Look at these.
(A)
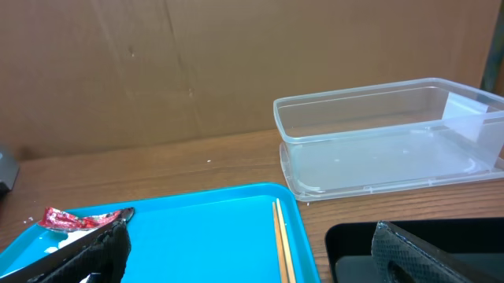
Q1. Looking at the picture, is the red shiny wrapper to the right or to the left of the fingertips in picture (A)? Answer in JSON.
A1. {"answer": "left"}

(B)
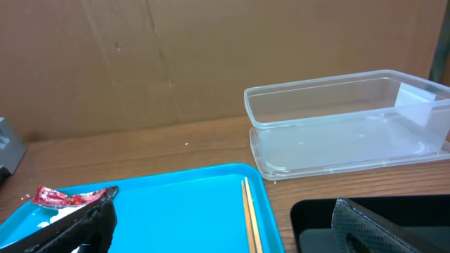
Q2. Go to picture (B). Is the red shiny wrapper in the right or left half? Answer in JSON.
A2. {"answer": "left"}

